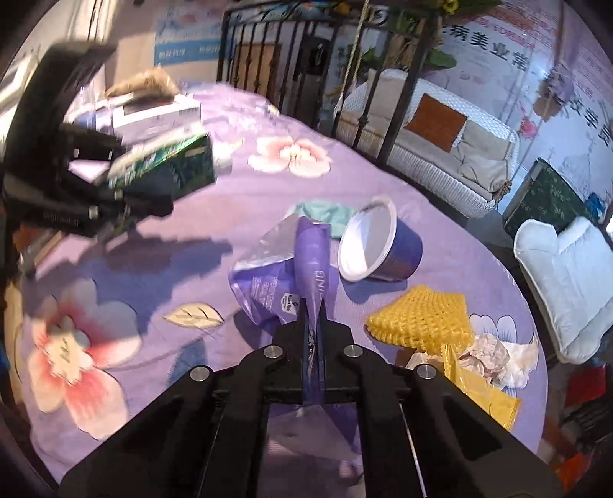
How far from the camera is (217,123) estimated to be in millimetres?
483

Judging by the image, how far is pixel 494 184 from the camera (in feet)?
3.036

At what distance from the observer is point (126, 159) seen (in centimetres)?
12.9

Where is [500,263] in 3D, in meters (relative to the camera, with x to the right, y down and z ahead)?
(0.326, 0.027, 0.309)

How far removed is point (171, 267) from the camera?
21.3cm

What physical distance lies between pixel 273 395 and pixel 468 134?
1.767 metres

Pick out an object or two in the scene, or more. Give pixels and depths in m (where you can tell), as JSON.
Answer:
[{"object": "cup", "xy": [379, 244]}, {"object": "purple bag", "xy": [310, 264], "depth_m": 0.124}]

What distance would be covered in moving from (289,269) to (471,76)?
254.3cm

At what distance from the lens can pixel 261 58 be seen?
89.4 centimetres

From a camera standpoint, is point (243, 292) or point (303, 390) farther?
point (243, 292)

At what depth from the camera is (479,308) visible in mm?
240

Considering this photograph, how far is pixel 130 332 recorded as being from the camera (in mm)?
155

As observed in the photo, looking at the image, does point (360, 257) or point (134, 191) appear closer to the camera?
point (134, 191)

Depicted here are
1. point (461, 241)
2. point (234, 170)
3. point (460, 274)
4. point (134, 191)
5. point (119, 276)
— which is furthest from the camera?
point (234, 170)

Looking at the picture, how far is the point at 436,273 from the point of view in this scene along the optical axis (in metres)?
0.270

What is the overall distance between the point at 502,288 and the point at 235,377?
14.51 inches

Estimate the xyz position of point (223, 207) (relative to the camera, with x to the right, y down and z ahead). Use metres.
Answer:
(-0.113, -0.052, 0.287)

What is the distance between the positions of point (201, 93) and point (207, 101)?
13.6cm
